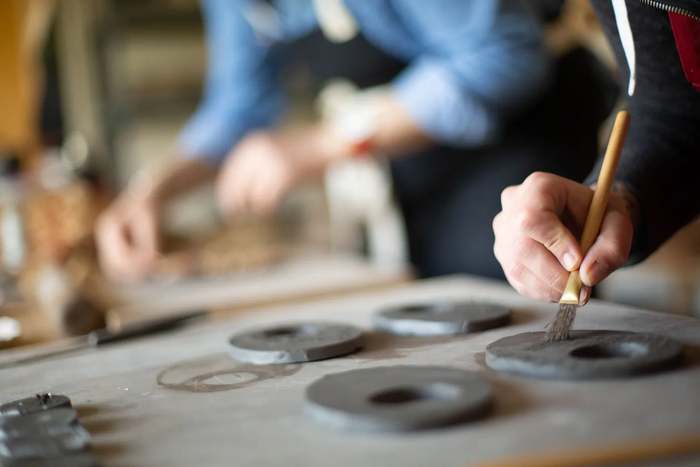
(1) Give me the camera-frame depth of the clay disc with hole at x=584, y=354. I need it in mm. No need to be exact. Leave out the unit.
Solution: 718
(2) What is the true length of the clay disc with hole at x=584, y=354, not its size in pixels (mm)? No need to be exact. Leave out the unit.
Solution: 133
